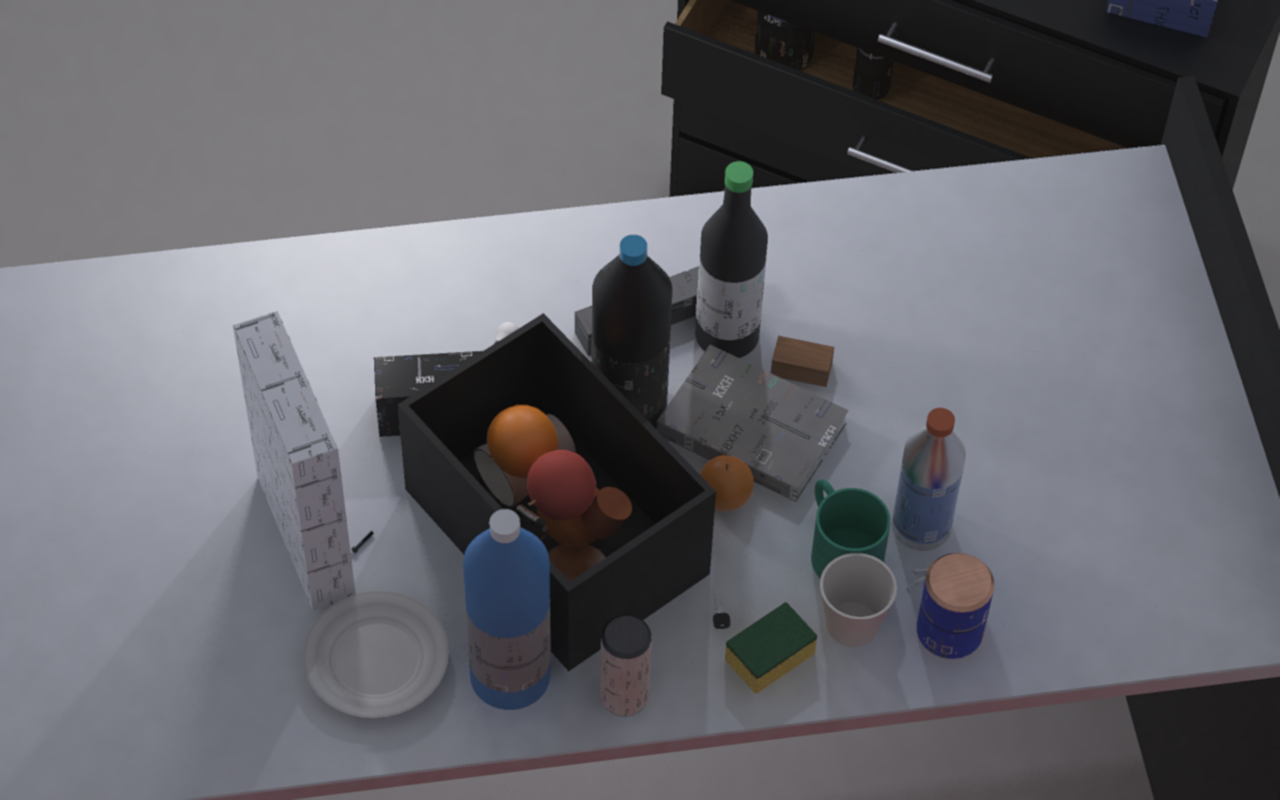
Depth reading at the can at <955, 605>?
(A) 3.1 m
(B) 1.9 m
(A)
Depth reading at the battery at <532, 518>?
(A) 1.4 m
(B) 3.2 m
(B)
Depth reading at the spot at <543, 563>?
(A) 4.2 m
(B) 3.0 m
(B)
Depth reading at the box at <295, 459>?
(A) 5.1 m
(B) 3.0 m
(B)
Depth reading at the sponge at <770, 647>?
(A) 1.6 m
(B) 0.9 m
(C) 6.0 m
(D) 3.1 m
(D)
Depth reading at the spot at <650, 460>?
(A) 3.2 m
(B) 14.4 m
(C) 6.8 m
(A)
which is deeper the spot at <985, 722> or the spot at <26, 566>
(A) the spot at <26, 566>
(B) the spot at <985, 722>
(B)
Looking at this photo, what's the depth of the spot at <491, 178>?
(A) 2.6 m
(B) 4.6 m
(B)
